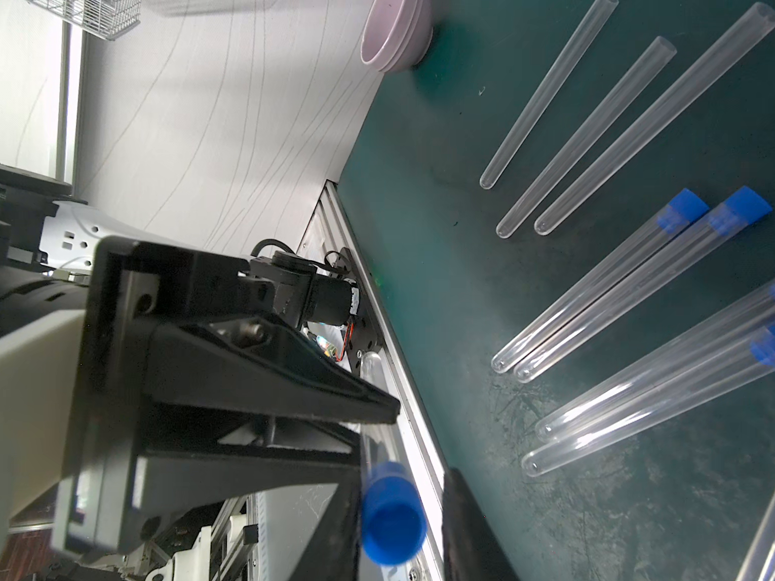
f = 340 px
What's the blue stopper near (392, 515)'s width? Give it in metres.
0.015 m
Could you tell me how far apart the test tube near (743, 41) and the blue stopper near (392, 515) really are? Give it in metres.
0.281 m
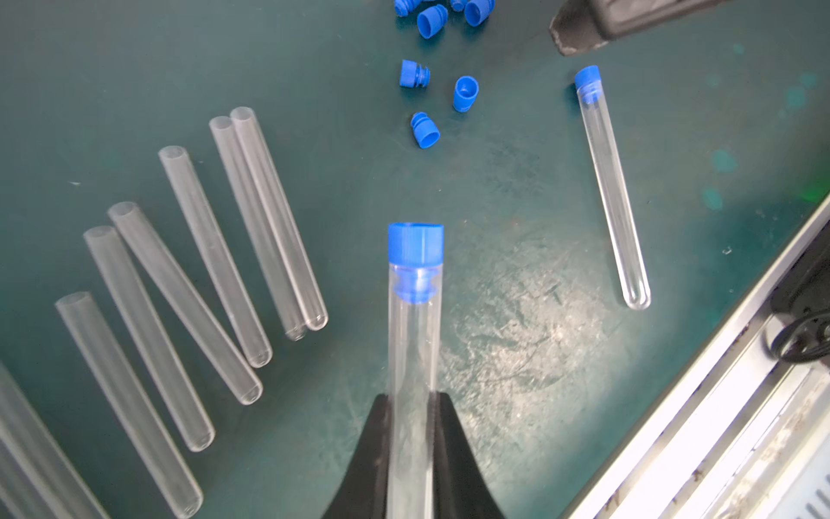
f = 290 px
What's the bare tube near (108, 249)'s width? Give it in metres.
0.020 m
Could you tell me how far apart the bare tube near (108, 249) and the test tube near (589, 81) really are? Give it in metres.
0.347 m
